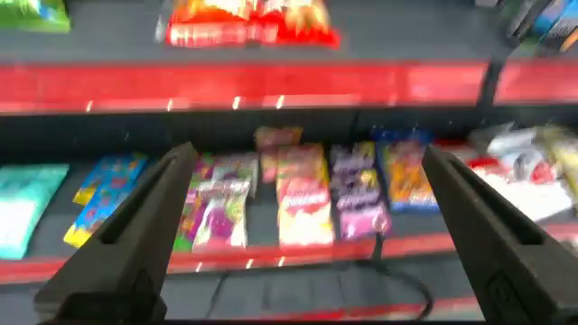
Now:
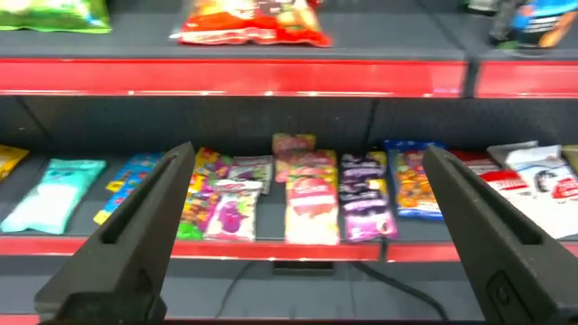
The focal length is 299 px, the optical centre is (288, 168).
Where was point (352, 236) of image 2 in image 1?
[348, 235]
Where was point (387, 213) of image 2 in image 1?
[380, 209]
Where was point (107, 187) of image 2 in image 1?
[75, 197]
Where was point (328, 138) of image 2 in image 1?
[314, 129]
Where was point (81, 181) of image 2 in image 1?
[41, 193]
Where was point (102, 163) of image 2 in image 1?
[64, 170]
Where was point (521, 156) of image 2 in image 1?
[502, 142]
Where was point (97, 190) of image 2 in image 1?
[63, 201]
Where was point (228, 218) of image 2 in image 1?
[217, 224]
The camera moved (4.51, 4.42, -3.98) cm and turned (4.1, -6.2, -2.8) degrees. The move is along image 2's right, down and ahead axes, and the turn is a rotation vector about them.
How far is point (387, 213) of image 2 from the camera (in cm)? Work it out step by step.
Match in image 1: (380, 209)
Lens distortion: small
Corrected for the turn = (380, 209) rotated by (-4.1, 6.2, 2.8) degrees = (415, 239)
Disparity in x = 415 − 387 = 28 px
Pixels from centre = 415 − 288 = 127 px
Depth = (focal length × move right − pixels from centre × move ahead) / disparity = (299 × 4.51 − 127 × (-3.98)) / 28 = (1348.49 − (-505.46)) / 28 = 1853.95 / 28 = 66.2 cm
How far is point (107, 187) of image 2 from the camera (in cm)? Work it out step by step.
Match in image 1: (75, 197)
Lens distortion: small
Corrected for the turn = (75, 197) rotated by (-4.1, 6.2, 2.8) degrees = (117, 207)
Disparity in y = 207 − 187 = 20 px
Pixels from centre = 207 − 168 = 39 px
Depth = (focal length × move down − pixels from centre × move ahead) / disparity = (299 × 4.42 − 39 × (-3.98)) / 20 = (1321.58 − (-155.22)) / 20 = 1476.8 / 20 = 73.8 cm
